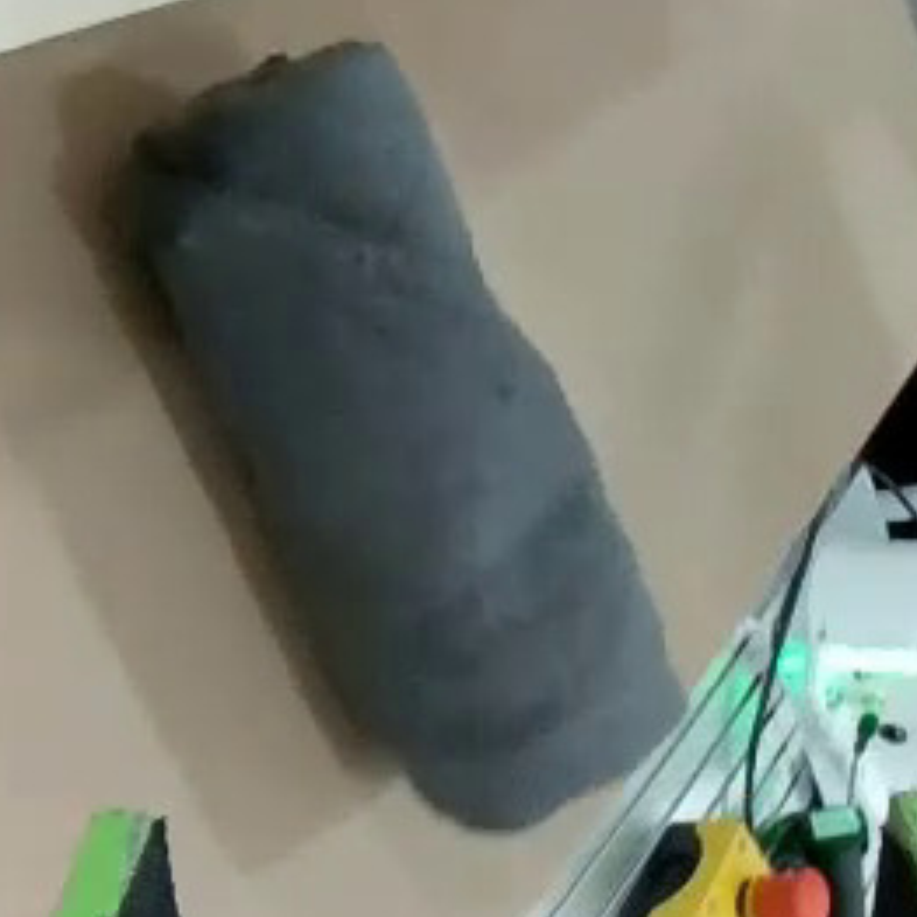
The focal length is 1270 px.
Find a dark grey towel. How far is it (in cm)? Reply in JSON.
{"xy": [453, 551], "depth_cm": 31.9}
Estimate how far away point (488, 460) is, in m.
0.322
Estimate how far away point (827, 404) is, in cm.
65.5
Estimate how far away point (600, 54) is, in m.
0.528
